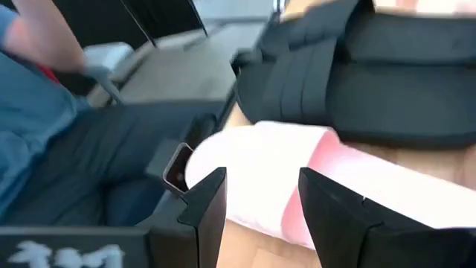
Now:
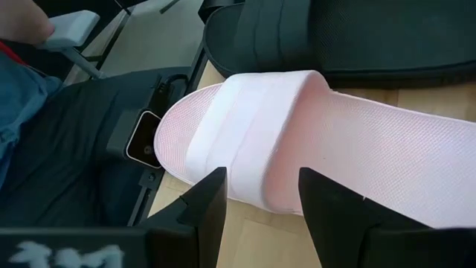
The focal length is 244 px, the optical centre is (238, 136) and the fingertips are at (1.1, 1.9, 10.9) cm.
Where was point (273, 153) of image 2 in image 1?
[294, 192]
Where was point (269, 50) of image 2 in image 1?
[292, 105]
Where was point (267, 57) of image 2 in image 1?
[290, 110]
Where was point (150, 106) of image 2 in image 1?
[186, 139]
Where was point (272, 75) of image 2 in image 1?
[293, 126]
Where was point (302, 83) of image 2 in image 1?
[318, 136]
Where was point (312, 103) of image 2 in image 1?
[325, 153]
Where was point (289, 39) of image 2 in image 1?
[310, 99]
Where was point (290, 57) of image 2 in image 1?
[309, 113]
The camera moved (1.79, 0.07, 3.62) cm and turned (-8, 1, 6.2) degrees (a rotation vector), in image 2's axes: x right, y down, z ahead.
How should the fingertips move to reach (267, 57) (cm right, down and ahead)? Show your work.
In image 1: (290, 110)
Lens distortion: small
Corrected for the turn = (290, 110) rotated by (8, -1, -6.2) degrees = (282, 70)
Disparity in x = 282 - 267 = 15 px
Pixels from centre = 282 - 238 = 44 px
Depth = (focal length · move right - pixels from centre · move ahead) / disparity = (244 · 1.79 - 44 · 3.62) / 15 = (436.76 - 159.28) / 15 = 277.48 / 15 = 18.5 cm
Right of the camera = (x - centre x) · depth / focal length = (267 - 238) · 18.5 / 244 = 2.2 cm
Down from the camera = (y - centre y) · depth / focal length = (57 - 136) · 18.5 / 244 = -6.0 cm
From the fingertips = (right, down, depth) - fingertips = (2.2, -6.0, 18.5) - (1.1, 1.9, 10.9) = (1.1, -7.9, 7.6) cm
Between the fingers? no
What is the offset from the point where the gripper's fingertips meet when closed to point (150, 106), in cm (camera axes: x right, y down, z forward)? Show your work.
In image 1: (186, 139)
Lens distortion: small
Corrected for the turn = (186, 139) rotated by (8, -1, -6.2) degrees = (180, 111)
Disparity in x = 180 - 150 = 30 px
Pixels from centre = 180 - 238 = -58 px
Depth = (focal length · move right - pixels from centre · move ahead) / disparity = (244 · 1.79 - (-58) · 3.62) / 30 = (436.76 - (-209.96)) / 30 = 646.72 / 30 = 21.6 cm
Right of the camera = (x - centre x) · depth / focal length = (150 - 238) · 21.6 / 244 = -7.8 cm
Down from the camera = (y - centre y) · depth / focal length = (106 - 136) · 21.6 / 244 = -2.7 cm
From the fingertips = (right, down, depth) - fingertips = (-7.8, -2.7, 21.6) - (1.1, 1.9, 10.9) = (-8.9, -4.6, 10.7) cm
Between the fingers? no
